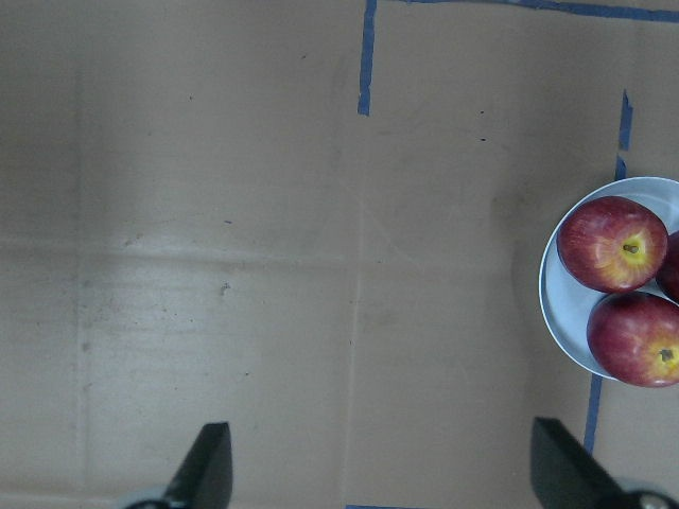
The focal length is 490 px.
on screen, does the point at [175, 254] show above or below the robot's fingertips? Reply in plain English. In the frame, the point at [175, 254] is above the robot's fingertips.
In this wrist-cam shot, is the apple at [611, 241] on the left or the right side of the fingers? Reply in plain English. Right, no doubt.
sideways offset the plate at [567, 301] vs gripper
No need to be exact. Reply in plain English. Close to 19 centimetres to the right.
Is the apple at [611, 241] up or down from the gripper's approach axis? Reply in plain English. You'd move up.
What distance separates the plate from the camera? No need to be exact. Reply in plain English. 45 centimetres, roughly.
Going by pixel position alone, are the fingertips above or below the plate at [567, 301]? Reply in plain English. The fingertips appear below the plate at [567, 301] in the photo.
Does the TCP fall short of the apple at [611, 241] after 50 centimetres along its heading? No.
